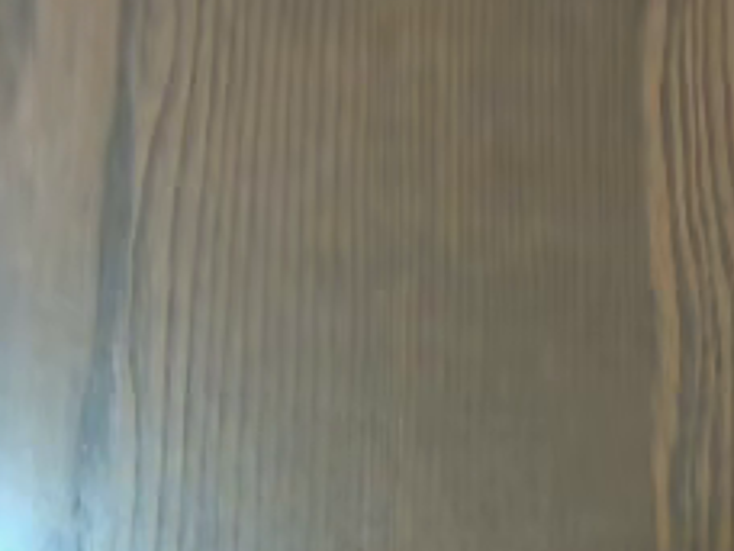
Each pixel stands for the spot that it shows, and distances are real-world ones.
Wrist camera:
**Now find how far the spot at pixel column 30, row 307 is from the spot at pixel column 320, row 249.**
97 millimetres

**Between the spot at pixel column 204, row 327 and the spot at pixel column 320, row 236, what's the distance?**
51 millimetres

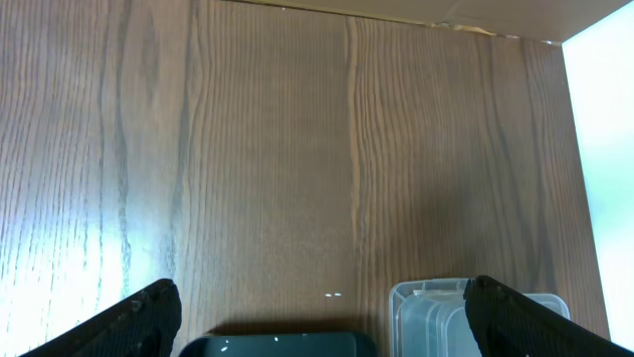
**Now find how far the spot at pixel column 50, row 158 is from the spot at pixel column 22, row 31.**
141 millimetres

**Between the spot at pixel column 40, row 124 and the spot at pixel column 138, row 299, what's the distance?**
358 millimetres

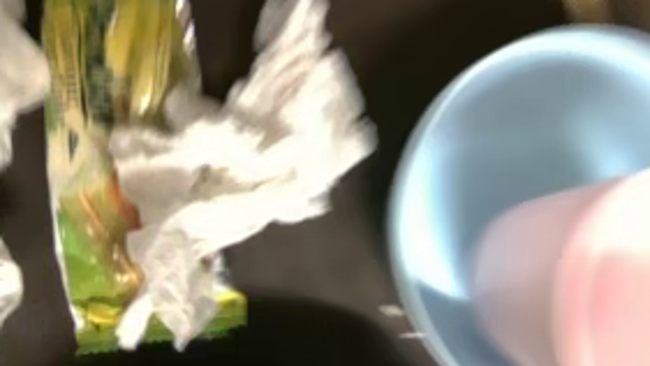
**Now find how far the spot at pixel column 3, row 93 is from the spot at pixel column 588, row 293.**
169 millimetres

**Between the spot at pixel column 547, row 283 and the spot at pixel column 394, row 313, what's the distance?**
84 millimetres

